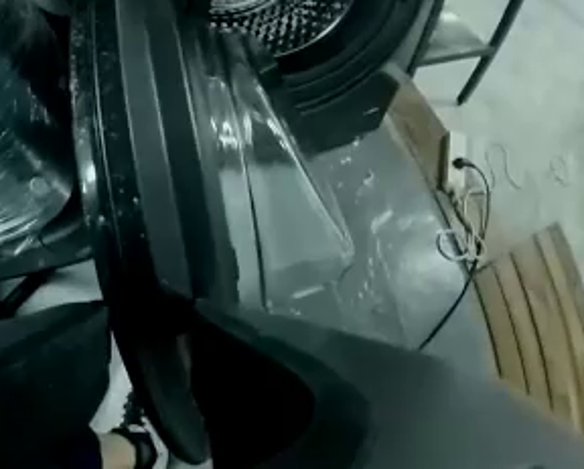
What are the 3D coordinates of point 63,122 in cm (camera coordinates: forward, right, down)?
(45.7, -43.8, -21.1)

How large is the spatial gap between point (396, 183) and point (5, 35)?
973mm

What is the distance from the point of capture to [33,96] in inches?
14.00

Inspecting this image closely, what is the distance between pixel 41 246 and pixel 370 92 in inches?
33.23

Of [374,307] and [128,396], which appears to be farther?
[374,307]

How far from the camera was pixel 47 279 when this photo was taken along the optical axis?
662 mm

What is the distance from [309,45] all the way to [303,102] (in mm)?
125

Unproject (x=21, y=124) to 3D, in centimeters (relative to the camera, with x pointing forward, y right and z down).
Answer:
(34.3, -43.3, -16.8)

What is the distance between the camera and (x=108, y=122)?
8.6 centimetres

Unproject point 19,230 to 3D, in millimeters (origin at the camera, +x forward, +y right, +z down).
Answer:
(442, -516, 22)

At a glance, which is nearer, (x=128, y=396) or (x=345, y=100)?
(x=128, y=396)

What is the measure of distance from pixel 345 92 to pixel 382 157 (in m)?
0.292

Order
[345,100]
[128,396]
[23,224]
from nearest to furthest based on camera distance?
[23,224] < [128,396] < [345,100]

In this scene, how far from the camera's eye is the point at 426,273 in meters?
0.824

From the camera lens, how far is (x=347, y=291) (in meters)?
0.774

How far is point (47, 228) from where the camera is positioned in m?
0.507

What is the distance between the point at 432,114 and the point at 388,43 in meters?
0.502

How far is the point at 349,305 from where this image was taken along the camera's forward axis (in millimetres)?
763

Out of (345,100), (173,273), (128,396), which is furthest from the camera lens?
(345,100)

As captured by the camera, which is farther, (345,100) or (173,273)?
(345,100)

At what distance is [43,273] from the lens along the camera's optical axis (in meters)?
0.652

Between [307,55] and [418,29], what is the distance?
0.801 feet

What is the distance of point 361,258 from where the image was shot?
0.808 m
